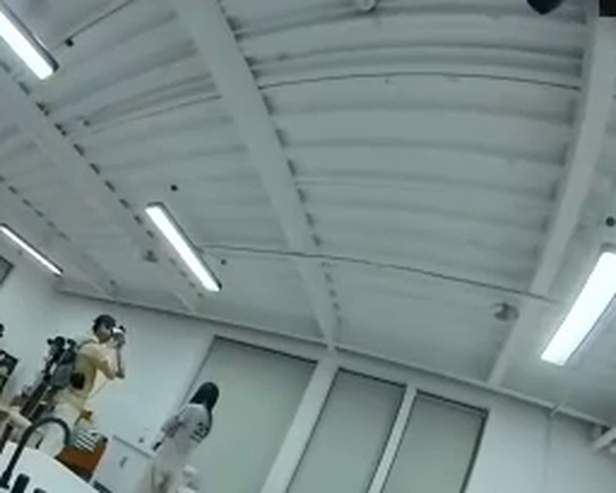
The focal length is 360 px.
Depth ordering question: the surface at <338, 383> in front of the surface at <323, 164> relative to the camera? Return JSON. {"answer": false}
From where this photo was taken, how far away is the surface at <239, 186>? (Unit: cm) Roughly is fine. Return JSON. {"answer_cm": 298}
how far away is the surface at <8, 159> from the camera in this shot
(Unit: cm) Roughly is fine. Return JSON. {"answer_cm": 348}
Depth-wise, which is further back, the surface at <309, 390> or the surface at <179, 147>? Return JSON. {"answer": "surface at <309, 390>"}
